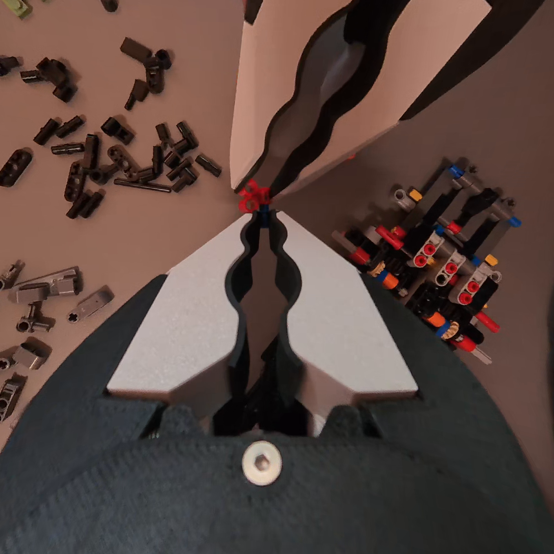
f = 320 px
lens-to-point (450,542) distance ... 4.7 centimetres
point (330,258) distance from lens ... 10.1 centimetres
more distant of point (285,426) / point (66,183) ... point (285,426)
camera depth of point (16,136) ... 16.5 centimetres
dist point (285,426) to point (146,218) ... 15.0 centimetres
